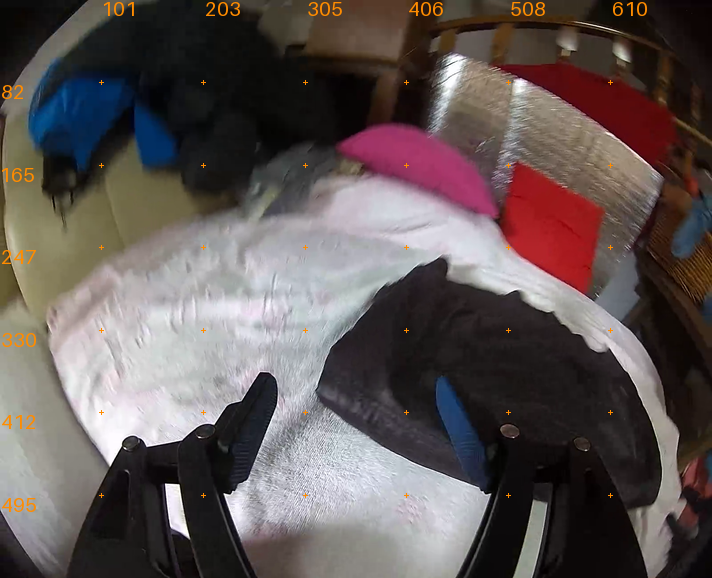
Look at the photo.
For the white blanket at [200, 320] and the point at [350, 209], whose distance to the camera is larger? the point at [350, 209]
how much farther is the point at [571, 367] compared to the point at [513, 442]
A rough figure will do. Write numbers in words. twenty-five centimetres
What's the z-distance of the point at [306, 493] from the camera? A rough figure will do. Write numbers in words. twenty centimetres
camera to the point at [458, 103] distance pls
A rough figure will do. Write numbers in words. seventy-five centimetres
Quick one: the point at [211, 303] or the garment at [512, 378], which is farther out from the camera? the point at [211, 303]
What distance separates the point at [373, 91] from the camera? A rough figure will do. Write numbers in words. sixty-eight centimetres
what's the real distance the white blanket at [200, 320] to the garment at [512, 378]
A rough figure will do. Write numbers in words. thirty-nine centimetres
